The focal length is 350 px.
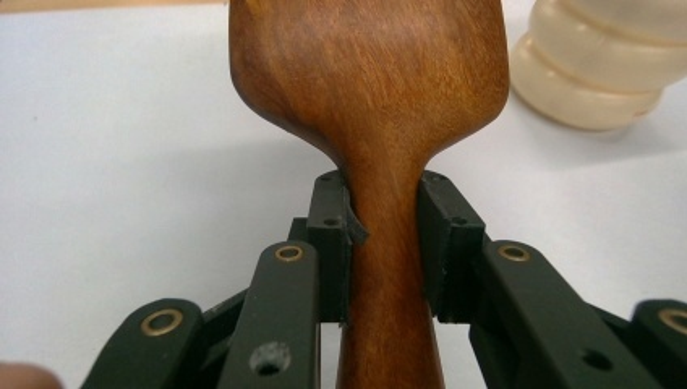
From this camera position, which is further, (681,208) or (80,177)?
(681,208)

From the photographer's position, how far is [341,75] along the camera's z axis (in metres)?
0.08

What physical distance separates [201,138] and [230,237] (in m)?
0.07

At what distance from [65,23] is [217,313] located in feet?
1.08

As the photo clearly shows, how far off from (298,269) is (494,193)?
17.1 centimetres

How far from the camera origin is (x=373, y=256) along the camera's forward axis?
8.6 cm

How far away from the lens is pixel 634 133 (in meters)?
0.25

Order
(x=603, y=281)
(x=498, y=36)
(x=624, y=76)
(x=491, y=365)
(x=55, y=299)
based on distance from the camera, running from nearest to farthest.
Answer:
(x=491, y=365)
(x=498, y=36)
(x=55, y=299)
(x=603, y=281)
(x=624, y=76)

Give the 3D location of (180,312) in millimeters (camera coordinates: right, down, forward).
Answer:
(-28, 20, 60)

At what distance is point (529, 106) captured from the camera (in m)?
0.26

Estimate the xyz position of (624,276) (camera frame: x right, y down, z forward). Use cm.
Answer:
(14.6, 4.2, 18.1)

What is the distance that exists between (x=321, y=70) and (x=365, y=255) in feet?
0.15

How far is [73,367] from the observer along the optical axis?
13.8 centimetres

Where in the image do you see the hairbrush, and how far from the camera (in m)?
[373,73], 0.083 m

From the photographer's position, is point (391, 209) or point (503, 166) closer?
point (391, 209)

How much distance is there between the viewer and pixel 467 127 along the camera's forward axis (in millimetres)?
91

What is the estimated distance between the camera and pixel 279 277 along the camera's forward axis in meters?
0.06

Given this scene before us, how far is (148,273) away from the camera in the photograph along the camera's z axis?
0.16 metres
